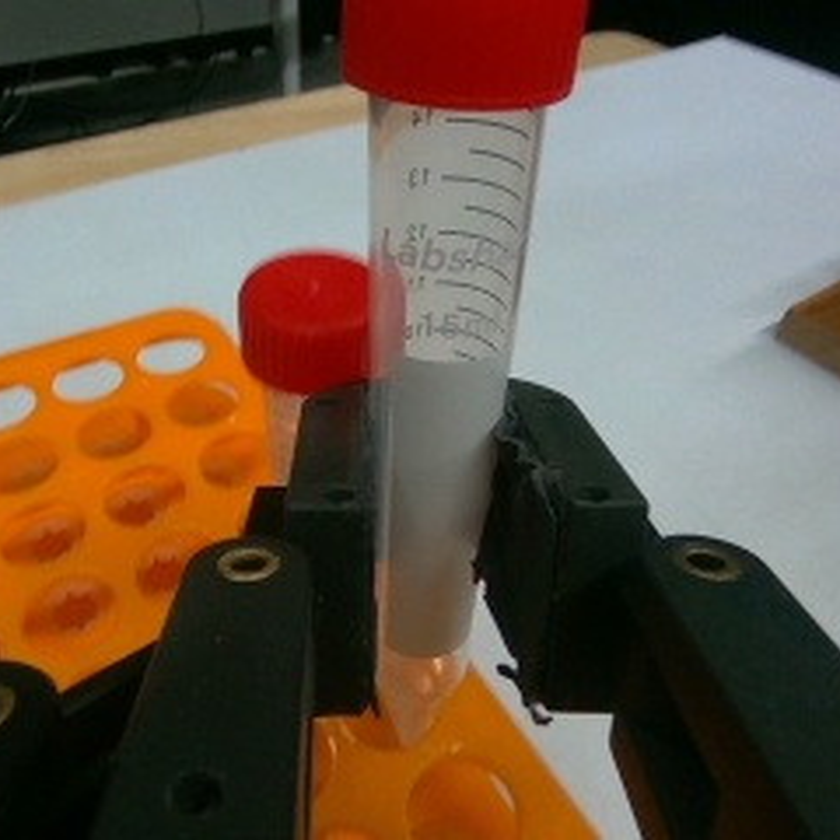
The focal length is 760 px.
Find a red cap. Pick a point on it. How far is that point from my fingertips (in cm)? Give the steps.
Where the fingertips would meet: pixel (425, 471), depth: about 11.4 cm
Red cap: pixel (446, 54), depth: about 5.7 cm
Forward = object depth - fingertip depth = 5.7 - 11.4 = -5.7 cm
Right of the fingertips: about -0.3 cm
Down from the fingertips: about -3.5 cm
Total distance = sqrt(forward^2 + right^2 + down^2) = sqrt((-5.7)^2 + (-0.3)^2 + (-3.5)^2) = 6.7 cm
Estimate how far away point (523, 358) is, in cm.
28.6
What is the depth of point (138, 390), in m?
0.20
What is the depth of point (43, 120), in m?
1.85
